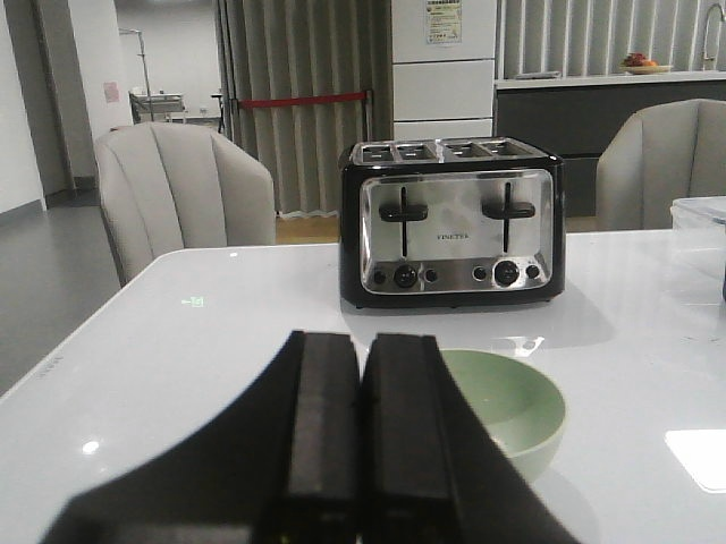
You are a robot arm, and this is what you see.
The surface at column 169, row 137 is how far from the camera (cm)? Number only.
161.7

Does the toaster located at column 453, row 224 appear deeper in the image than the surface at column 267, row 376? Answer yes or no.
Yes.

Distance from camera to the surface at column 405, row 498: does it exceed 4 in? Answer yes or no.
No.

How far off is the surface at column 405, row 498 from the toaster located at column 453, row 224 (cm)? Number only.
56.6

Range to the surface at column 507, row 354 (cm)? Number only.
55.4

